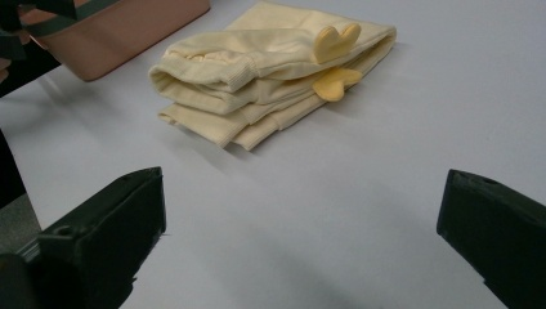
<question>Is the surface at (110, 79) at less than 16 cm from the camera?</question>
<answer>No.</answer>
<question>what is distance between the surface at (110, 79) and the surface at (442, 108)
Give it in centimeters. Tell me briefly.</question>
<answer>approx 41.7 cm</answer>
<question>What's the depth of the surface at (442, 108) in this frame? Give it in centimeters. Tell me briefly.</question>
<answer>Depth: 21.3 cm.</answer>
<question>How far away does the surface at (122, 135) sit from the point where this was shot? Give it in centimeters. Tell me briefly.</question>
<answer>Roughly 29.9 cm from the viewpoint.</answer>
<question>How far into the scene is the surface at (379, 222), counting from the camera? Give it in centimeters. Tell me briefly.</question>
<answer>That's 16.9 cm.</answer>
<question>the surface at (459, 32) further than 20 cm from cam</question>
<answer>Yes.</answer>
<question>Which is further into the scene, the surface at (296, 148) or the surface at (385, 265)? Tell me briefly.</question>
<answer>The surface at (296, 148) is deeper.</answer>
